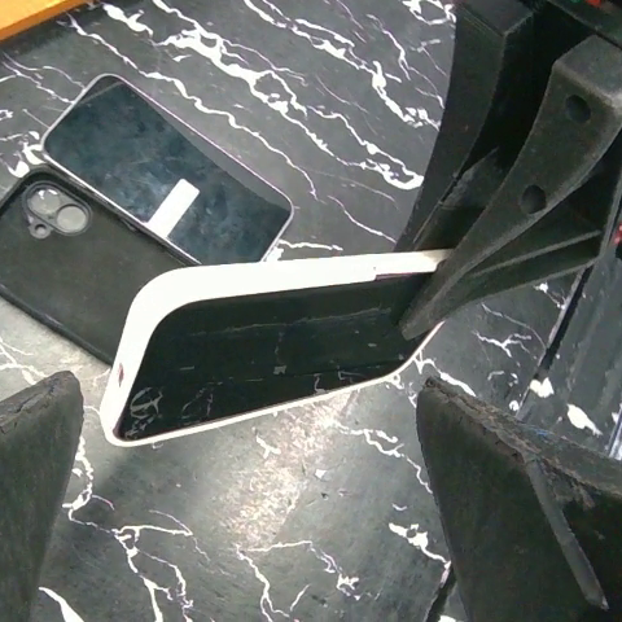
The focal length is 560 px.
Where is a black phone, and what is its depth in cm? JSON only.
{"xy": [147, 165], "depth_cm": 33.4}
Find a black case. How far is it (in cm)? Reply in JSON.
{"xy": [70, 277], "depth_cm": 31.3}
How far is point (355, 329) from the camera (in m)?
0.208
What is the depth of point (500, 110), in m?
0.171
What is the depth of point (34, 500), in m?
0.117
